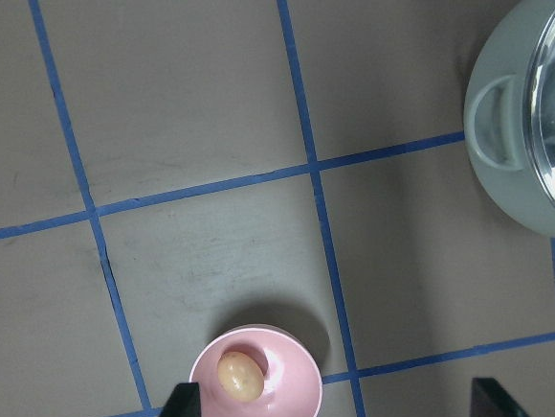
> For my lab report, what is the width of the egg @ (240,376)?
56 mm, roughly.
